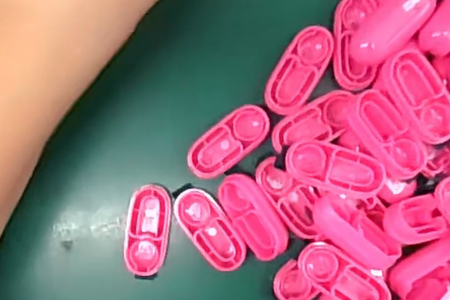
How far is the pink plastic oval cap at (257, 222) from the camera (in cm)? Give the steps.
Edges: (226, 175), (280, 255)
Physical size: about 3.5 cm
Size in pixels = sqrt((280 - 226)^2 + (255 - 175)^2) = 97 px
Focal length: about 570 px
Depth = focal length * physical size / size in pixels = 570 * 3.5 / 97 = 20.6 cm
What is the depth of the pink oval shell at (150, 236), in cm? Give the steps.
Edges: (153, 184), (141, 279)
Physical size: about 3.7 cm
Size in pixels = sqrt((153 - 141)^2 + (279 - 184)^2) = 96 px
Depth = focal length * physical size / size in pixels = 570 * 3.7 / 96 = 22.0 cm
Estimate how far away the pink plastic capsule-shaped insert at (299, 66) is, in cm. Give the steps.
Edges: (324, 27), (273, 113)
Physical size: about 3.7 cm
Size in pixels = sqrt((324 - 273)^2 + (113 - 27)^2) = 100 px
Depth = focal length * physical size / size in pixels = 570 * 3.7 / 100 = 21.1 cm
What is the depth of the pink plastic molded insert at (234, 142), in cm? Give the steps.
Edges: (192, 172), (266, 112)
Physical size: about 3.6 cm
Size in pixels = sqrt((266 - 192)^2 + (172 - 112)^2) = 95 px
Depth = focal length * physical size / size in pixels = 570 * 3.6 / 95 = 21.6 cm
